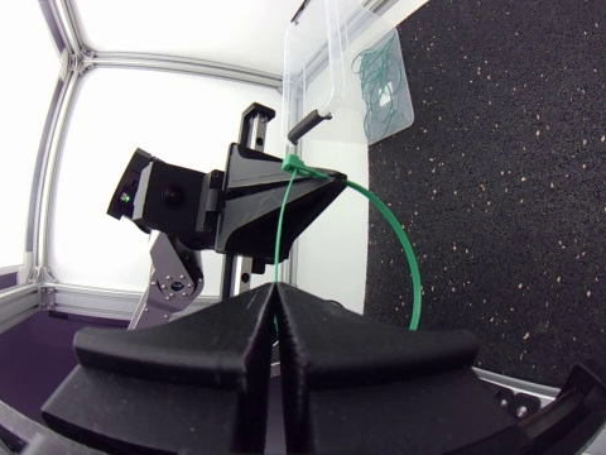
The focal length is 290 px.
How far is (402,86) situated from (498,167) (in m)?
0.238

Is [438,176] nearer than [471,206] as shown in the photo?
No

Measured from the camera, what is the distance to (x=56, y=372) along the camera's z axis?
1.235 metres

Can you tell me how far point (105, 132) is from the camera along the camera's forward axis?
657 mm

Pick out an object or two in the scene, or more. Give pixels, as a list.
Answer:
- tie (408, 247)
- transparent bin (309, 63)

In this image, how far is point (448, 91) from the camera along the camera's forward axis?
14.26 inches

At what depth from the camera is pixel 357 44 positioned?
15.60 inches

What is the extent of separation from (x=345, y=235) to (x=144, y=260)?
54.2 centimetres

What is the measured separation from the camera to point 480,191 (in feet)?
1.064

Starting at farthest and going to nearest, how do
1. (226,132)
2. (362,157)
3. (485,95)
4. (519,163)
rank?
(226,132), (362,157), (485,95), (519,163)

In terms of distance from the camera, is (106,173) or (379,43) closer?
(379,43)

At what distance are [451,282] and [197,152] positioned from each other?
733 millimetres

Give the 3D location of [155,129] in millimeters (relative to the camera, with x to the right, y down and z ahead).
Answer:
(-428, -286, 728)

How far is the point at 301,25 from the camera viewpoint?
1.618 feet

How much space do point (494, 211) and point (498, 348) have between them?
17.0 cm

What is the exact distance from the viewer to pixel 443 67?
364 millimetres

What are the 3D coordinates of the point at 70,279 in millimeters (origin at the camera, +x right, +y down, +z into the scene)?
(-642, 158, 597)

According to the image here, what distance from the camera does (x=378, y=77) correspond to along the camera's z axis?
43.3 centimetres
